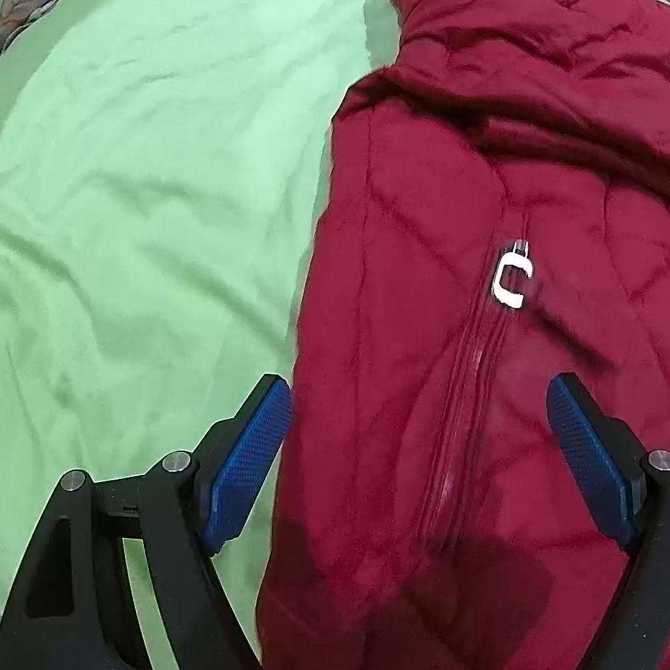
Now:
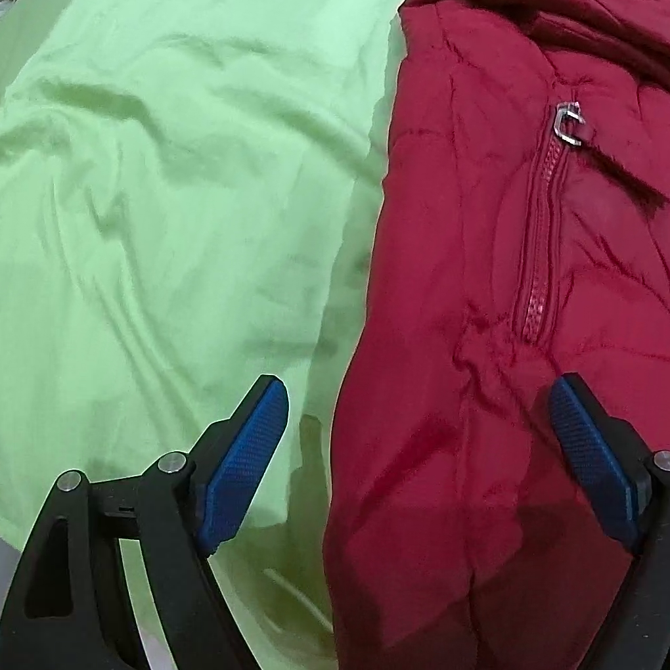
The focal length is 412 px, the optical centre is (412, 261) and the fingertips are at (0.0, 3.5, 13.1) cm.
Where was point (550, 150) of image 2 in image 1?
[485, 319]
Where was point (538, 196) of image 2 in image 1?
[460, 390]
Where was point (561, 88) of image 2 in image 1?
[511, 215]
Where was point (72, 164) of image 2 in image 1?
[20, 328]
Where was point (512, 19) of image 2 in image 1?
[458, 126]
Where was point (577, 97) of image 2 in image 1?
[528, 227]
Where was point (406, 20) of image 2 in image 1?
[336, 140]
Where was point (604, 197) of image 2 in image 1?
[544, 365]
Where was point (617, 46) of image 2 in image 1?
[582, 150]
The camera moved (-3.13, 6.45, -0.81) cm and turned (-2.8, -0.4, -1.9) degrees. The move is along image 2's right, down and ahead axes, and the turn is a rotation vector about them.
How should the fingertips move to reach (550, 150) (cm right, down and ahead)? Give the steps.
Match in image 1: (485, 319)
Lens distortion: small
Without the rotation = (485, 319) rotated by (2.8, 0.4, 1.9) degrees = (486, 301)
Disparity in y = 301 − 150 = 151 px
Pixels from centre = 301 − 261 = 40 px
Depth = (focal length × move down − pixels from centre × move ahead) ÷ disparity = (412 × 6.45 − 40 × (-0.81)) ÷ 151 = (2657.4 − (-32.4)) ÷ 151 = 2689.8 ÷ 151 = 17.8 cm
Right of the camera ≈ 6.4 cm
Down from the camera ≈ -5.1 cm
Offset = (right, down, depth) − fingertips = (6.4, -5.1, 17.8) − (0.0, 3.5, 13.1) = (6.4, -8.6, 4.7) cm
If I closed now, would that point be between the fingertips? no
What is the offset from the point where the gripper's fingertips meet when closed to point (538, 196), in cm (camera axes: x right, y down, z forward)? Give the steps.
Match in image 1: (460, 390)
Lens distortion: small
Without the rotation = (460, 390) rotated by (2.8, 0.4, 1.9) degrees = (458, 370)
Disparity in y = 370 − 196 = 174 px
Pixels from centre = 370 − 261 = 109 px
Depth = (focal length × move down − pixels from centre × move ahead) ÷ disparity = (412 × 6.45 − 109 × (-0.81)) ÷ 174 = (2657.4 − (-88.29)) ÷ 174 = 2745.69 ÷ 174 = 15.8 cm
Right of the camera ≈ 5.0 cm
Down from the camera ≈ -2.6 cm
Offset = (right, down, depth) − fingertips = (5.0, -2.6, 15.8) − (0.0, 3.5, 13.1) = (5.0, -6.1, 2.7) cm
If I closed now, would that point be between the fingertips? no
